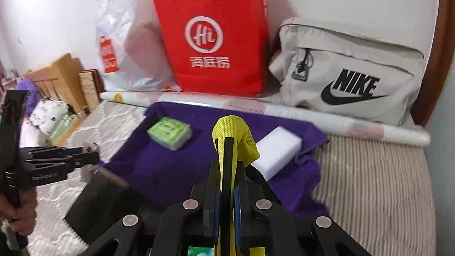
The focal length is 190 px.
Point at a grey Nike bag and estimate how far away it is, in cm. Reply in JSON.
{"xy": [330, 68], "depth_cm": 30.9}
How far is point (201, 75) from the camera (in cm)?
45.3
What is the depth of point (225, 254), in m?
0.076
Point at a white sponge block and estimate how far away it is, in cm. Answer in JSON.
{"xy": [279, 146], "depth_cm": 28.0}
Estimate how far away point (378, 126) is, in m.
0.287
